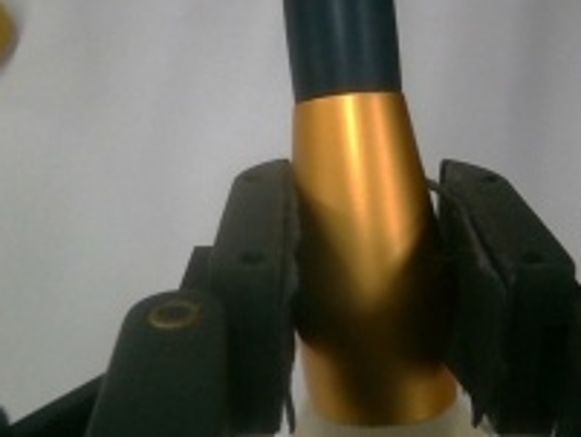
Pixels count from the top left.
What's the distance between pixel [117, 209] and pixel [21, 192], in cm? About 3.0 centimetres.
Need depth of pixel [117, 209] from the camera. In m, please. About 0.200 metres.
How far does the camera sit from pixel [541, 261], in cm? About 6.6 centimetres.
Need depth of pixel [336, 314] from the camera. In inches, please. About 3.0 inches.
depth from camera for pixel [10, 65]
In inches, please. About 8.2 inches.
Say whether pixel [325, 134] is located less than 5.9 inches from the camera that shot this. Yep.
